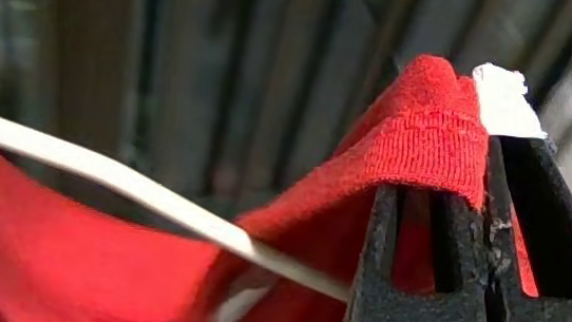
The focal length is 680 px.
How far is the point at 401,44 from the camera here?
904 mm

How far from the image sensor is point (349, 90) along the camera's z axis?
96.3cm

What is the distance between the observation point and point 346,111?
99.1cm

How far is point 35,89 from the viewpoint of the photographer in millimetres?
832

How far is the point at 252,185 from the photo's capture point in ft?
3.49
